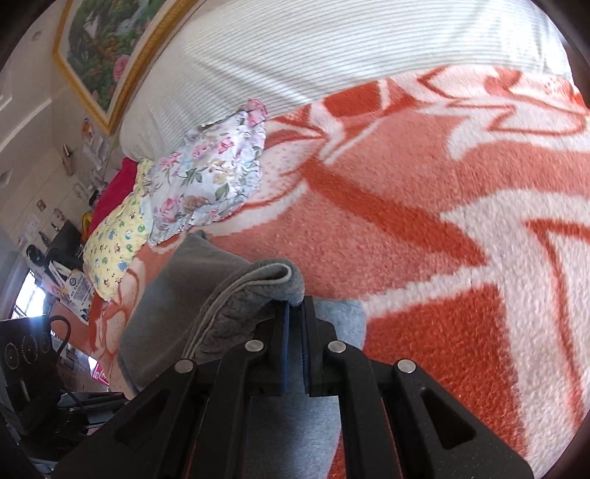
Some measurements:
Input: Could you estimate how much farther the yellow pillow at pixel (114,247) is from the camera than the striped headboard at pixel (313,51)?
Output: 10.0 inches
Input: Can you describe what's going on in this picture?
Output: A black gripper is holding a piece of grey fabric over a bed covered with a patterned blanket, with pillows and a framed picture in the background.
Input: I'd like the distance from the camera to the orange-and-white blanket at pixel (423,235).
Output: 6.9 inches
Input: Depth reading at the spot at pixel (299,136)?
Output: 18.5 inches
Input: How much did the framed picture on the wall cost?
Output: Can't tell from the photo.
